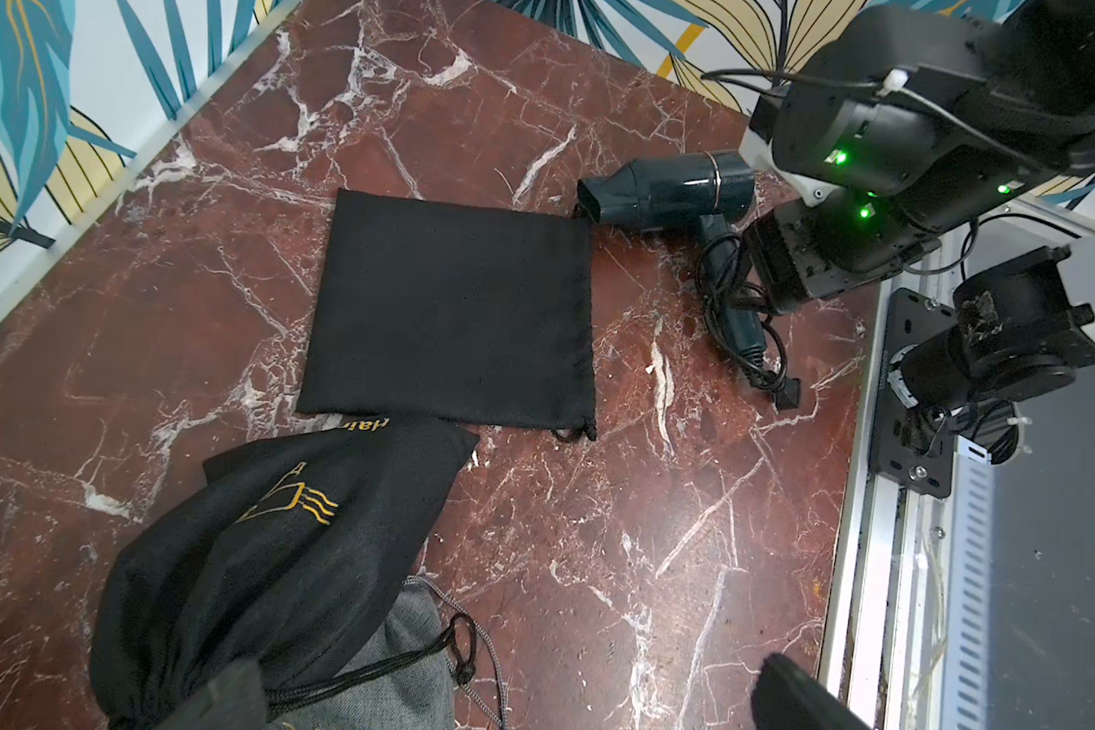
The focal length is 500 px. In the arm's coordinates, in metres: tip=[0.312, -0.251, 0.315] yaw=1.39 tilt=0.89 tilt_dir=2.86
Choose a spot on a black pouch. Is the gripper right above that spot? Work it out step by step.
Black pouch: at (452, 306)
Going straight down, the gripper lands at: (460, 640)
Offset right in the image ~ -0.015 m
Offset up in the image ~ 0.261 m
Image right, in the arm's axes = (cos(yaw), sin(yaw)) = (cos(1.39), sin(1.39)) = (0.180, 0.984)
Image up, in the arm's axes = (-sin(yaw), cos(yaw)) = (-0.984, 0.180)
Move = offset right * image right + offset up * image up = -0.015 * (0.180, 0.984) + 0.261 * (-0.984, 0.180) = (-0.260, 0.032) m
Target = tip + move = (0.312, -0.251) + (-0.260, 0.032) = (0.052, -0.219) m
Length of the move = sqrt((-0.260)**2 + 0.032**2) = 0.262 m
Lined up (within 0.02 m)? 0.262 >= 0.02, so no
